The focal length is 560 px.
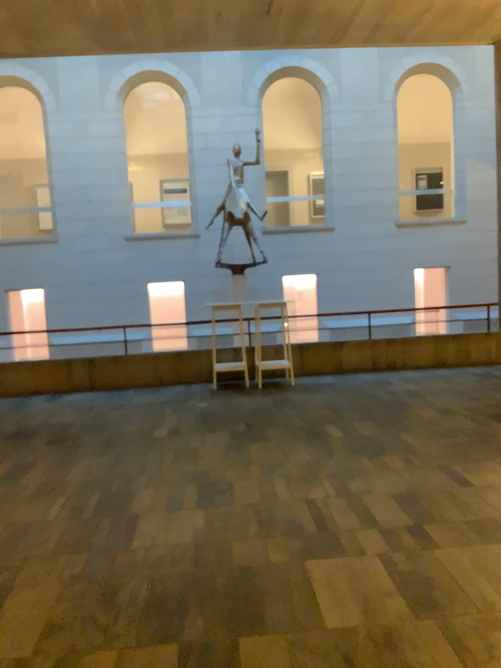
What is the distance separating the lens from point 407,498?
12.3 feet

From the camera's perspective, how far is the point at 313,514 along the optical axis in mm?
3570

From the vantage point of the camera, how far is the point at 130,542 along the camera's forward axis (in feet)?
10.8

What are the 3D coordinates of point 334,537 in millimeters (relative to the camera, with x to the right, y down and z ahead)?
(491, 1224, 3246)

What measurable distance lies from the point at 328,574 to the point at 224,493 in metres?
1.26

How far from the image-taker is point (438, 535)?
3227 mm

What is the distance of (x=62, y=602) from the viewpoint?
107 inches

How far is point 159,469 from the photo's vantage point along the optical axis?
4492 mm

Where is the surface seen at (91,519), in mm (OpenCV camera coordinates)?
(-1027, 1252, 3633)

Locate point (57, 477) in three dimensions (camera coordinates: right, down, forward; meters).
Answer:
(-1.52, 1.20, 4.43)

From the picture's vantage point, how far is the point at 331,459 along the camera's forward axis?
4551 mm

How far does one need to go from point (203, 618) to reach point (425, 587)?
3.53ft

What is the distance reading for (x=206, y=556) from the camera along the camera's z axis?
122 inches

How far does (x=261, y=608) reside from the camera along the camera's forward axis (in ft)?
8.55
